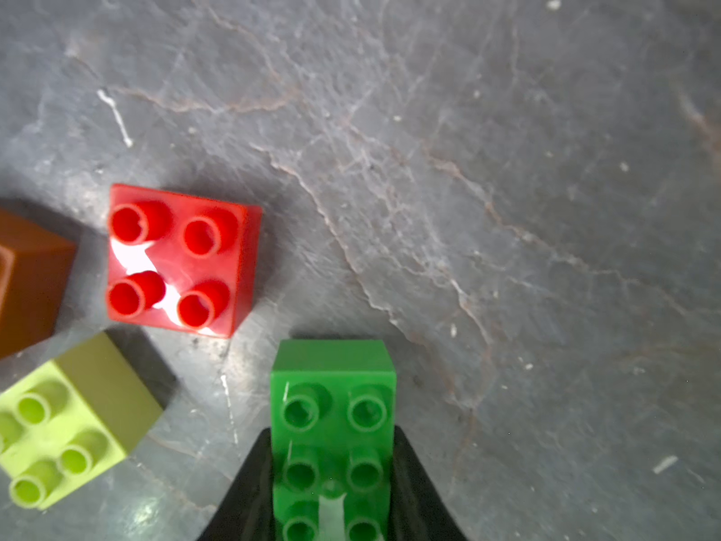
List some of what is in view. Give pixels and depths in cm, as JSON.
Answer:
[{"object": "long brick", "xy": [332, 436], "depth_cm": 7.8}]

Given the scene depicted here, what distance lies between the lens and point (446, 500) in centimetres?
11.1

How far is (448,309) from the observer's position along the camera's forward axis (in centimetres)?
9.9

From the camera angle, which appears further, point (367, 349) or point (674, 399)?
point (674, 399)

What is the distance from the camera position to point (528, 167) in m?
0.093

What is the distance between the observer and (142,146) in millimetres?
81

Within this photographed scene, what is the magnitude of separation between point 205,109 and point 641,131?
124mm

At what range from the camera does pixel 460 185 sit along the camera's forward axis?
9.2 centimetres

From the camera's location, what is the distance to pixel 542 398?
0.107 m

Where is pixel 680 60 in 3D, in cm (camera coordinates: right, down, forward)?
(8.7, -5.4, 9.3)

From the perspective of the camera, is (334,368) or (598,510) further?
(598,510)

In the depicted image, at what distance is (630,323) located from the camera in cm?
10.6

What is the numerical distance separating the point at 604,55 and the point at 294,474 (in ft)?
0.440

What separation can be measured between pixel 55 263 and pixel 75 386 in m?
0.033

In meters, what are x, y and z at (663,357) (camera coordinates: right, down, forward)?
(0.098, 0.026, 0.109)

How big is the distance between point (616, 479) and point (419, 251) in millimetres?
105

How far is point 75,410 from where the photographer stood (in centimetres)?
7.3
